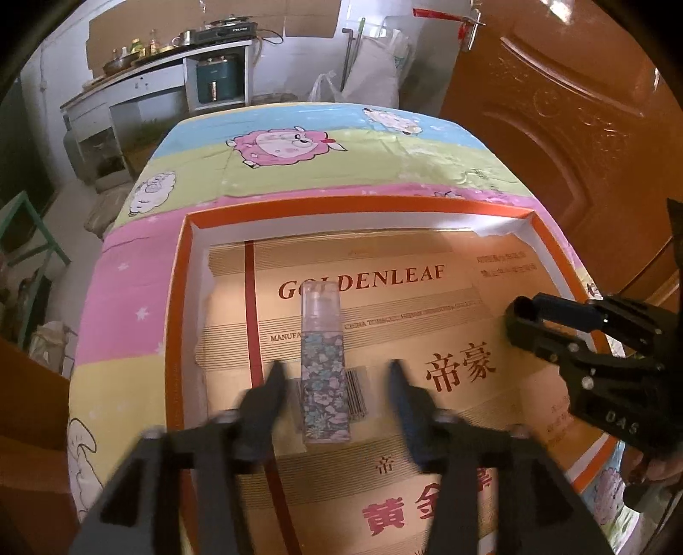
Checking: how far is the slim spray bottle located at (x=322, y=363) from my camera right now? roughly 110 millimetres
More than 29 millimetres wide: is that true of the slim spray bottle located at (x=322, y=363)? no
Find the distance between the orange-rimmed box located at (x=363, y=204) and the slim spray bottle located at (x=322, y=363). roughly 108 millimetres
